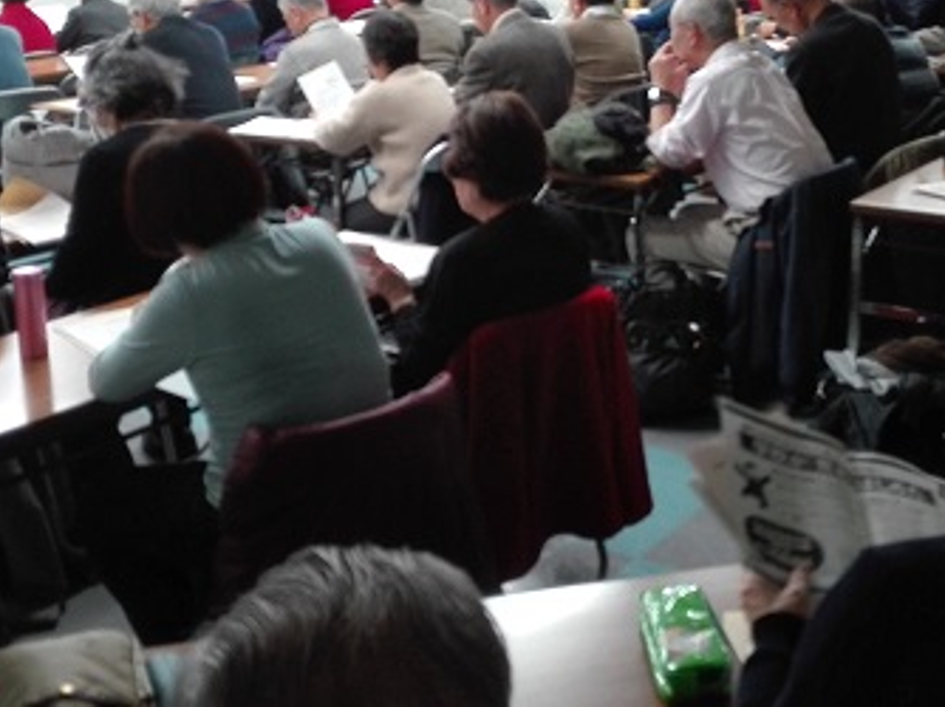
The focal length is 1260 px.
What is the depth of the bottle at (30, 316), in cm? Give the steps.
Edge pixels: (27, 267), (35, 363)
Actual size ~ 18.8 cm
Apparent size = sqrt((35 - 27)**2 + (363 - 267)**2) = 96 px
Distance from the camera = focal length * actual size / apparent size = 1260 * 18.8 / 96 = 246.8 cm
